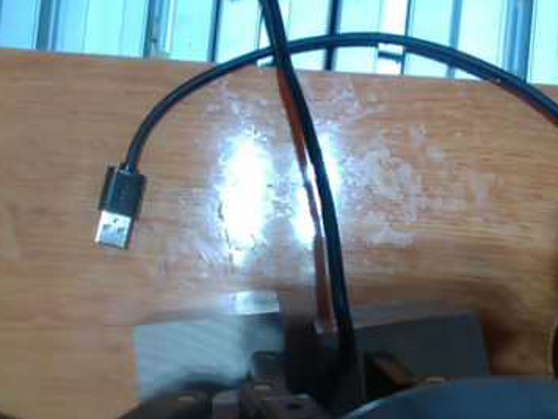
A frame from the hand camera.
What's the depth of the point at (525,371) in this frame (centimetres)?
27.3
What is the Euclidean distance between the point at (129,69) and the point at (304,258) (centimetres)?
10.2
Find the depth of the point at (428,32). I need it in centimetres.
28.3
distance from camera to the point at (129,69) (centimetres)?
28.0
